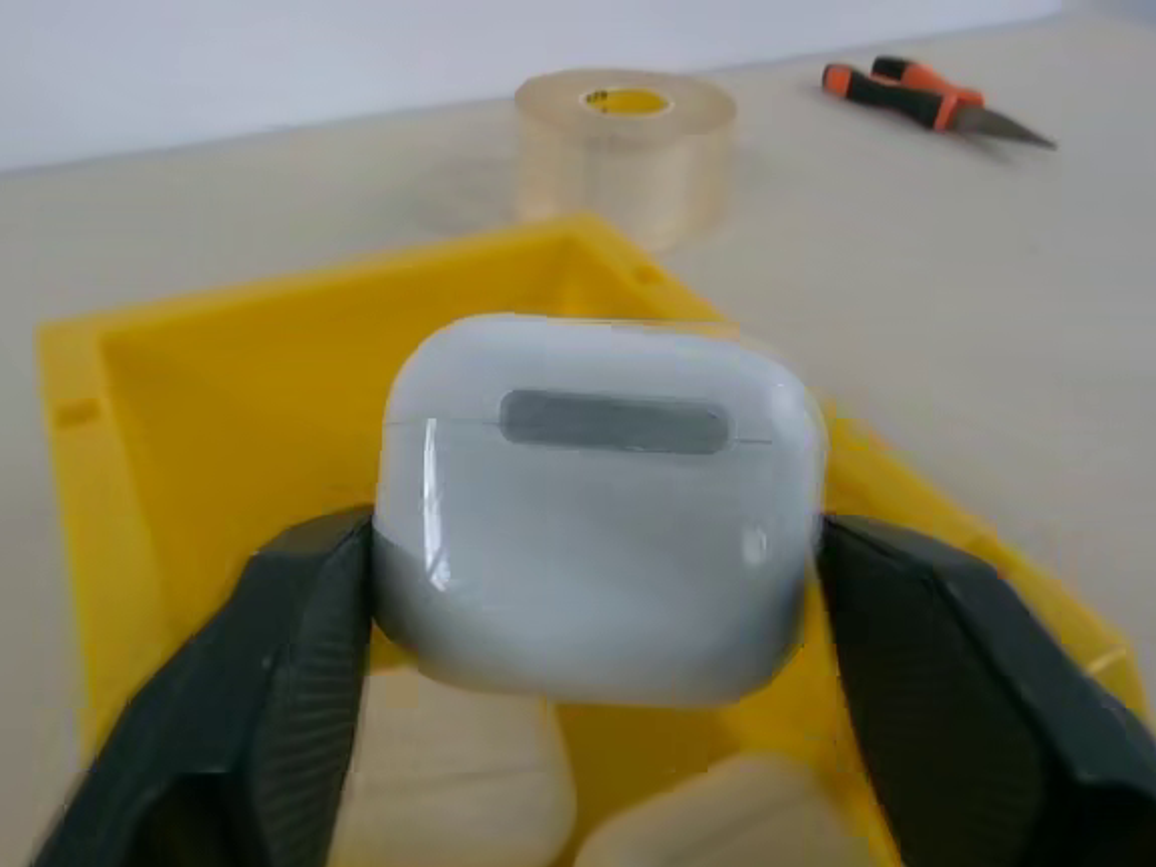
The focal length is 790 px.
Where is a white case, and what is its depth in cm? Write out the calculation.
Position in the image: (600, 501)
Edge pixels: (377, 499), (821, 522)
Size in pixels = √((821 - 377)² + (522 - 499)²) = 445 px
Real size ≈ 5.2 cm
Depth = focal length × real size / size in pixels = 790 × 5.2 / 445 = 9.2 cm
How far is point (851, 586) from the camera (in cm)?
9.1
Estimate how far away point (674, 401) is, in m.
0.090
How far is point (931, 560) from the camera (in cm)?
7.9
